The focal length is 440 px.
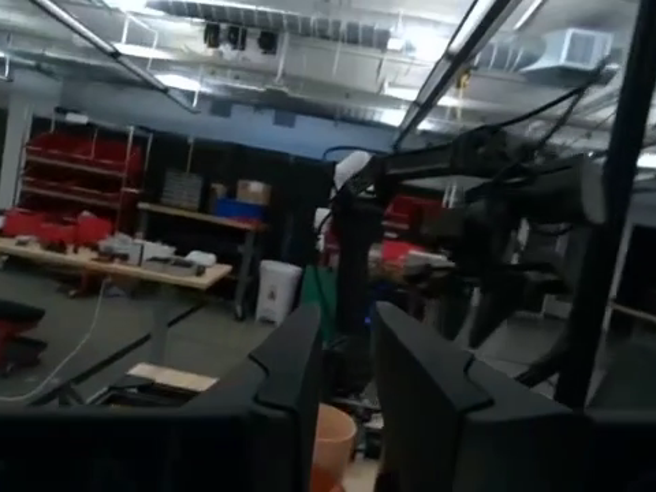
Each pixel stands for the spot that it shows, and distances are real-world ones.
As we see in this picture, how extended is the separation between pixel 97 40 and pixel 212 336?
2875 mm

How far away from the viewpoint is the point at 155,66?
4453mm

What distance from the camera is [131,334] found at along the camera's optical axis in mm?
3423

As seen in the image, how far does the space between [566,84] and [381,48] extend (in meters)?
1.51

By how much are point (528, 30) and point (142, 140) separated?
3.70 meters

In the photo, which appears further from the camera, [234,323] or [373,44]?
[234,323]

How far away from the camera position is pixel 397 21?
339.6 cm

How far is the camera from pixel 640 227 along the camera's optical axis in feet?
16.64

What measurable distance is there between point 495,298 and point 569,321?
1.073ft

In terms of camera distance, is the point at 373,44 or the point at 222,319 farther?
the point at 222,319

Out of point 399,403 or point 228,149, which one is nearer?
point 399,403

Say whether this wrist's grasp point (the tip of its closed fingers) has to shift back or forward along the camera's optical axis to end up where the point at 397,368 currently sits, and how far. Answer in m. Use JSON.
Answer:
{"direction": "back", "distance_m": 0.024}

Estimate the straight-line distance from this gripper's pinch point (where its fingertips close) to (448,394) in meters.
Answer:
0.05

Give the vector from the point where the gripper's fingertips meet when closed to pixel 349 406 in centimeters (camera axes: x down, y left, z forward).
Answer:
(25.2, -2.9, 63.9)

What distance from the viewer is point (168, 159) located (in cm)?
472.5

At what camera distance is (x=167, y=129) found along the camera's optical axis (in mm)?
4881

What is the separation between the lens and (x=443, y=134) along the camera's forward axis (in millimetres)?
4830

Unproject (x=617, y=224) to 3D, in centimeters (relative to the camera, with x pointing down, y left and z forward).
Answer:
(-3.1, -42.6, 66.3)

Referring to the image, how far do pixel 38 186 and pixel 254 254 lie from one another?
7.472ft

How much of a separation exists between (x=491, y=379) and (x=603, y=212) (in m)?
0.49

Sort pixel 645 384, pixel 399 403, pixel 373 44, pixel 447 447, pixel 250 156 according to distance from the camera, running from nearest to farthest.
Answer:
pixel 447 447, pixel 399 403, pixel 645 384, pixel 373 44, pixel 250 156

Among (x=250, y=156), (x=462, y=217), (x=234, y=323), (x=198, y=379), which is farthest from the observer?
(x=250, y=156)

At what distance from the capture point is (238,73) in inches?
168.13

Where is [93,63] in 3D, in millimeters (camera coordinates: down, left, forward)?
(-1932, 2483, 4583)

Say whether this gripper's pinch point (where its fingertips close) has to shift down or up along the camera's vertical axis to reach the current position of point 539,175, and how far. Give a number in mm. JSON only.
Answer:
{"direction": "up", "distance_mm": 98}

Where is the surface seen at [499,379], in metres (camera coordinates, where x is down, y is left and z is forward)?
(0.021, -0.026, 0.069)

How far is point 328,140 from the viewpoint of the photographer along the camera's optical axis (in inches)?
197.84
